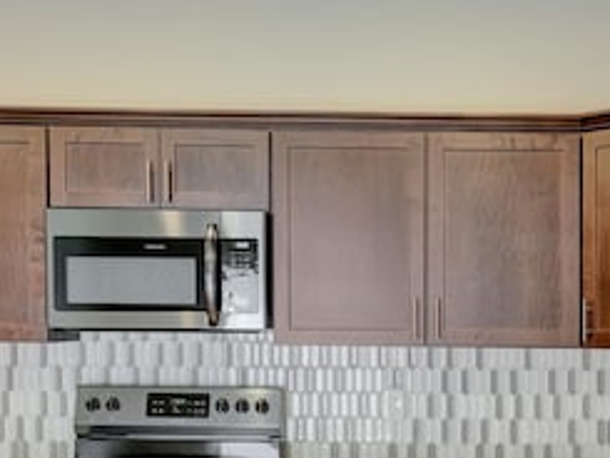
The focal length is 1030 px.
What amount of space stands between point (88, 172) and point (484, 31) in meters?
1.52

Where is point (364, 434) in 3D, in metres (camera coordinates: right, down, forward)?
(0.22, 0.76, 3.78)

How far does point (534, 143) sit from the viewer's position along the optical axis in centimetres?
352

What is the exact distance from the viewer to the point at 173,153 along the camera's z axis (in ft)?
12.0

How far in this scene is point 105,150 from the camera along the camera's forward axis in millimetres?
3664

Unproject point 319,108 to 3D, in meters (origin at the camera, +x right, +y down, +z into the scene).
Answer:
(0.06, -0.44, 3.93)

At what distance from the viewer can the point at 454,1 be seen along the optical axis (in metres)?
3.93

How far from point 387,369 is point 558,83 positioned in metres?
1.25

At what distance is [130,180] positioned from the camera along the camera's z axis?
365cm

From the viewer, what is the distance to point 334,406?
3802 millimetres

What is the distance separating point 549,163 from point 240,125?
3.47 feet

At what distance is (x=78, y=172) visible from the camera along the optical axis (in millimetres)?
3665

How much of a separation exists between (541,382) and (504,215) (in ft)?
2.20

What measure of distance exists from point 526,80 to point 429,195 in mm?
688

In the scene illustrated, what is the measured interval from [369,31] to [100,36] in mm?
995

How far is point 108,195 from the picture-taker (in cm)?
365

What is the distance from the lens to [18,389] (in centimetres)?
396

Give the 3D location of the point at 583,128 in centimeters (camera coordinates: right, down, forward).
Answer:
(95, -35, 348)
